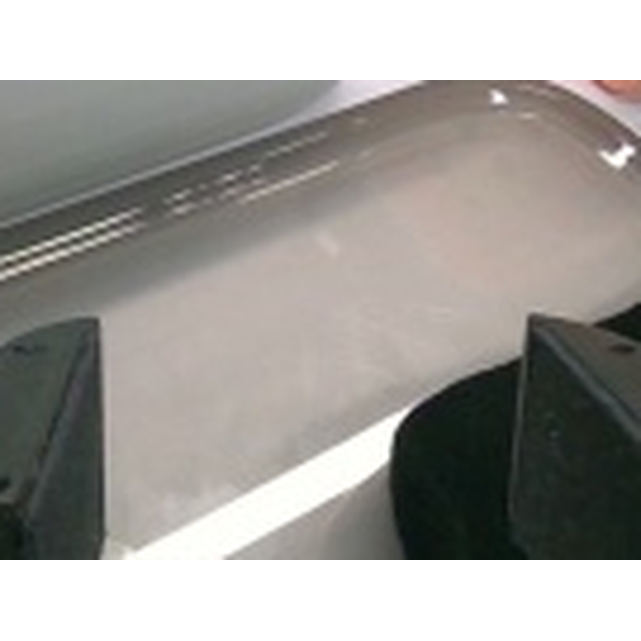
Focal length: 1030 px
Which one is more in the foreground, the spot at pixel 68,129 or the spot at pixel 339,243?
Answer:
The spot at pixel 68,129, it seems.
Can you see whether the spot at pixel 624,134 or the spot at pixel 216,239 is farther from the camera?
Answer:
the spot at pixel 624,134
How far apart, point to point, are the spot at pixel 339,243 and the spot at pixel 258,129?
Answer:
Best guess: 3.1 cm.
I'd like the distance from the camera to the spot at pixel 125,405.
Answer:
Approximately 16.9 cm.
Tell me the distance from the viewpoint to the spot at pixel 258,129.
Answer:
That's 21.3 cm.
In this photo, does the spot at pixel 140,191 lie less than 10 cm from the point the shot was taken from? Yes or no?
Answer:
no
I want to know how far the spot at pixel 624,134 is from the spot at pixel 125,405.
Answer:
Close to 13.4 cm.
